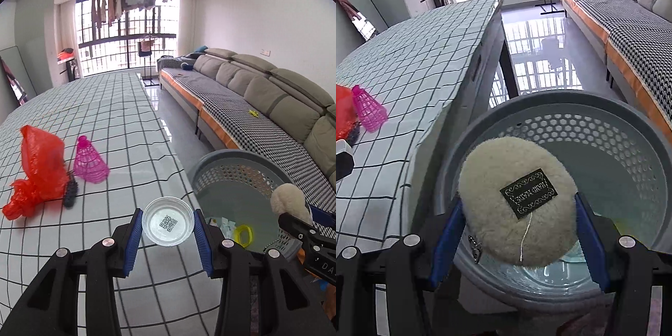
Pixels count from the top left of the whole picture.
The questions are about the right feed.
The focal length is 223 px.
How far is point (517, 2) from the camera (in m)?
3.175
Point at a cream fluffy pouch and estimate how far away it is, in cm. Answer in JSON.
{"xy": [504, 189], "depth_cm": 10.1}
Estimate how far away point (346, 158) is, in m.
0.132
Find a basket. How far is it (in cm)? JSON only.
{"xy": [644, 124], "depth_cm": 23.4}
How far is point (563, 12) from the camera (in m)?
2.739
